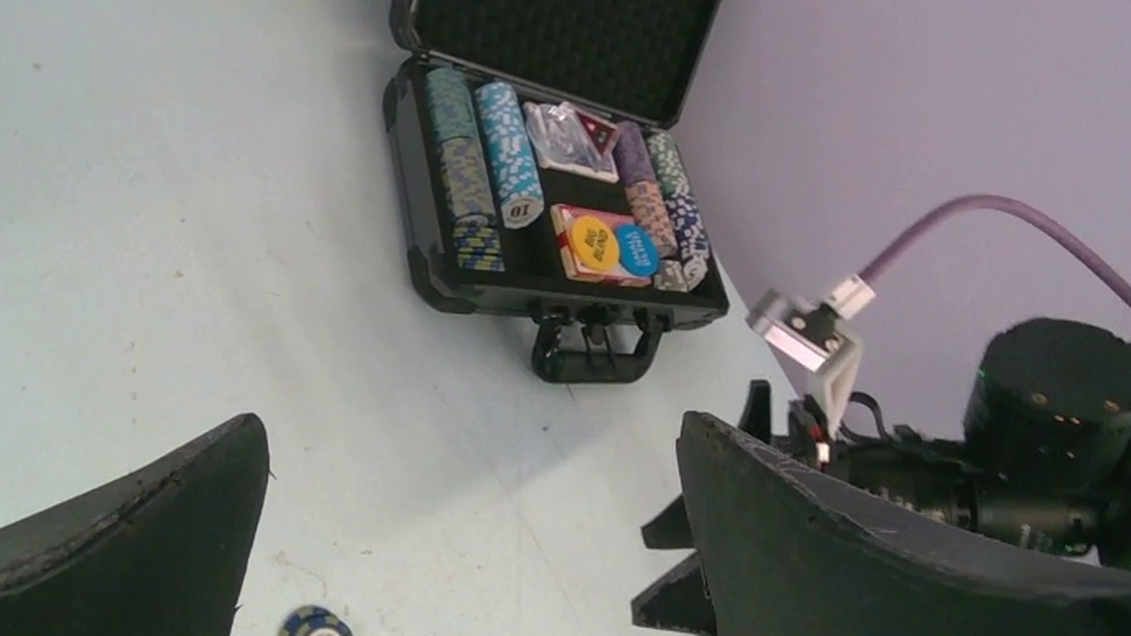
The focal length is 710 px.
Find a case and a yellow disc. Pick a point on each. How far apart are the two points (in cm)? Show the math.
Case: pixel (584, 28), depth ≈ 66.3 cm
Yellow disc: pixel (594, 239), depth ≈ 58.7 cm
Offset in the image plane ≈ 21.0 cm
Depth offset = 66.3 - 58.7 = 7.6 cm
Straight-line distance = √(offset in the image plane² + depth offset²) = √(21.0² + 7.6²) = 22.3 cm
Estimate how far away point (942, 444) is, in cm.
33.7
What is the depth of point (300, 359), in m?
0.473
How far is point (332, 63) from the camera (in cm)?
59.2
